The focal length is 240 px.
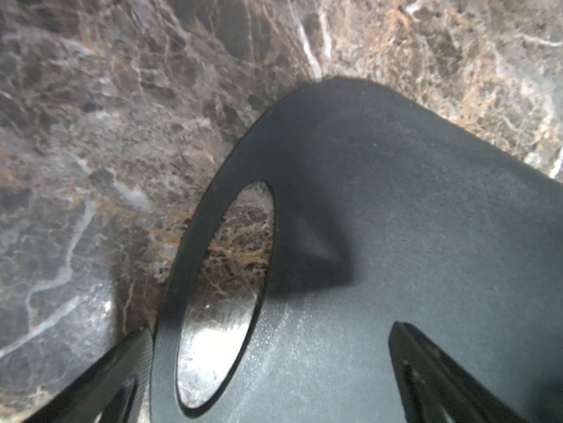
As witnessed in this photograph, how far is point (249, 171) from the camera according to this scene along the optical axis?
9.7 centimetres

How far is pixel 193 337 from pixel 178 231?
1.72 inches

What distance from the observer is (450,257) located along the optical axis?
0.438ft

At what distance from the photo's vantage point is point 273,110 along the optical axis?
9.6 cm

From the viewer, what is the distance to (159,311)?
9.4cm

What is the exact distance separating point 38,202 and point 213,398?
0.335 ft

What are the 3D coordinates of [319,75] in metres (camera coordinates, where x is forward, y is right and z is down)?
(0.100, 0.016, -0.054)

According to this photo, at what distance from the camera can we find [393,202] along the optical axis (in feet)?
0.392

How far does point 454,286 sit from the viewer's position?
0.137 meters

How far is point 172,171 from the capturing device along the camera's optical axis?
0.290ft

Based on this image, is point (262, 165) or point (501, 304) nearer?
point (262, 165)

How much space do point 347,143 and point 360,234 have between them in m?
0.041

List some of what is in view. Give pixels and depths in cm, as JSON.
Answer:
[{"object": "board", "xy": [407, 201], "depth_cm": 12.2}]

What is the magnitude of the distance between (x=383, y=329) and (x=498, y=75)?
13.6 cm

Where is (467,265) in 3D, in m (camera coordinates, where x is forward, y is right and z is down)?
(0.137, 0.101, 0.028)

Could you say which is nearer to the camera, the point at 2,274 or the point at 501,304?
the point at 2,274

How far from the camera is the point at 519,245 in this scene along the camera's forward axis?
0.485 feet

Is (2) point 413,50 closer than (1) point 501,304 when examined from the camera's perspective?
Yes
